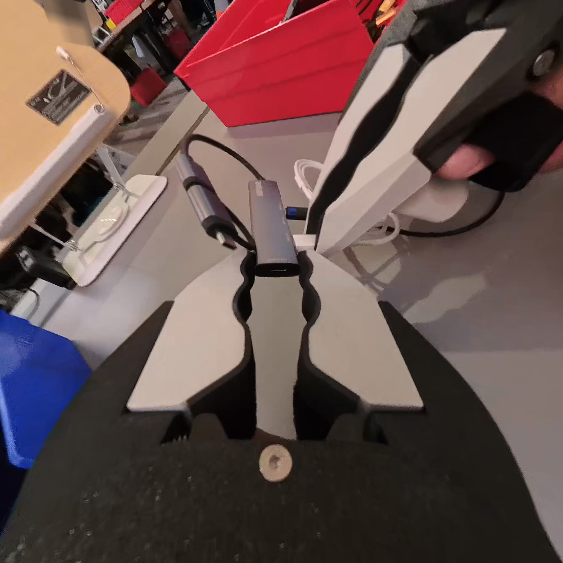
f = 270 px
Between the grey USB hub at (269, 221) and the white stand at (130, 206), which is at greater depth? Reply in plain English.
The white stand, by depth.
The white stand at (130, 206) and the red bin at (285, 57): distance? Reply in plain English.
About 0.359 metres.
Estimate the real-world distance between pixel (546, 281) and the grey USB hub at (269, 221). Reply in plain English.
Looks like 0.156 metres.
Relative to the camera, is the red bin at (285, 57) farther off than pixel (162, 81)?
No.
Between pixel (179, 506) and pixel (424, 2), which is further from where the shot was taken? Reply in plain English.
Pixel (424, 2) is the more distant one.
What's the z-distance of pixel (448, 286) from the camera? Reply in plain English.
Around 0.173 metres.
